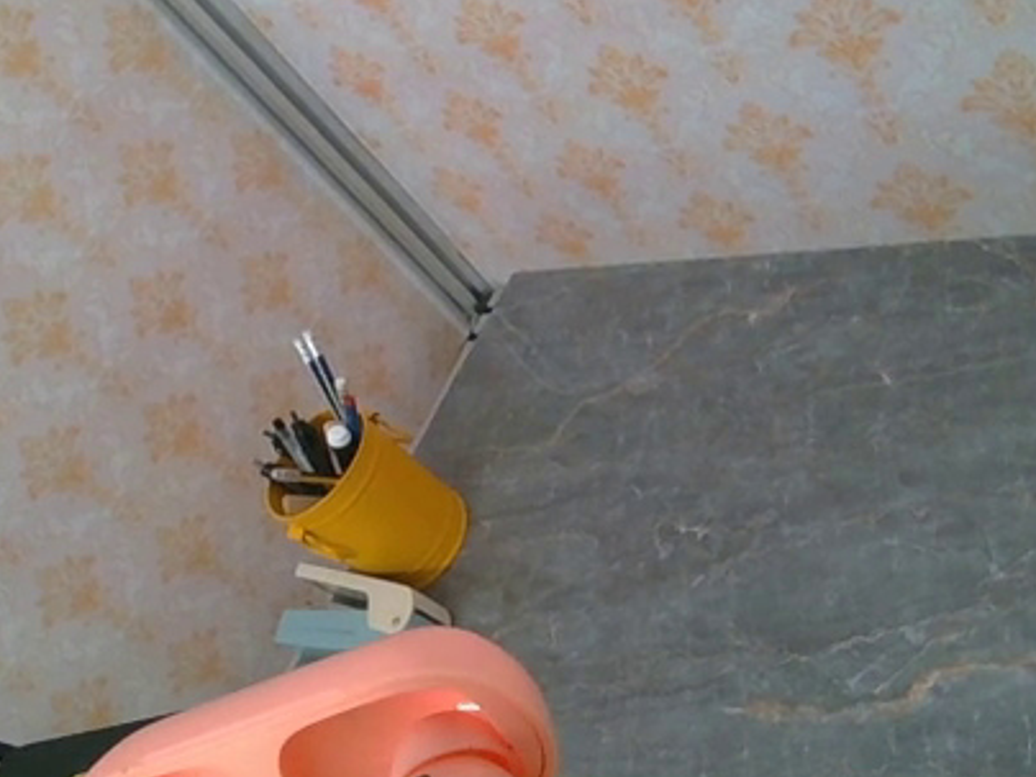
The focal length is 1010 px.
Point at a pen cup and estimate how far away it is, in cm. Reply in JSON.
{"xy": [393, 524], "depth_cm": 68.9}
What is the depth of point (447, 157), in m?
0.784
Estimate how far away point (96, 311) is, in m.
0.725
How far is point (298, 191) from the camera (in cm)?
82.3
